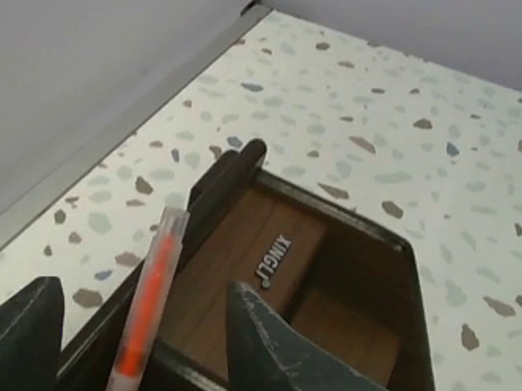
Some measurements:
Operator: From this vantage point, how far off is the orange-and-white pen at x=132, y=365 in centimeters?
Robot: 18.7 cm
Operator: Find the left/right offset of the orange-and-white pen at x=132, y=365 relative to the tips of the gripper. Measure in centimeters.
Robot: 0.5 cm left
